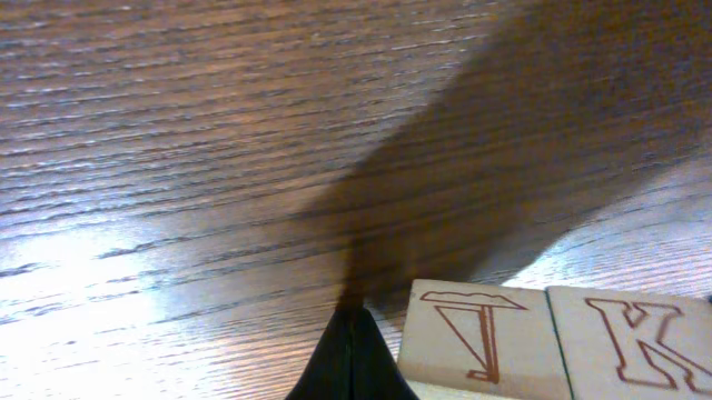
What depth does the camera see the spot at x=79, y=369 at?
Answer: 8.8 centimetres
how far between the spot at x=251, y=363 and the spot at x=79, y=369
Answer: 4.1 centimetres
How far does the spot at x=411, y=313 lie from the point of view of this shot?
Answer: 8.2 centimetres
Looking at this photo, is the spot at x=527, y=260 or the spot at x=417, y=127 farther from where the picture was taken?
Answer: the spot at x=527, y=260
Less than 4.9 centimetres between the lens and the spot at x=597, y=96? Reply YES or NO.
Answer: NO
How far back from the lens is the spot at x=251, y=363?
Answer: 9.8 centimetres
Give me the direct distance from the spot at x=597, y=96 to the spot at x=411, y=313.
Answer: 6.4 centimetres
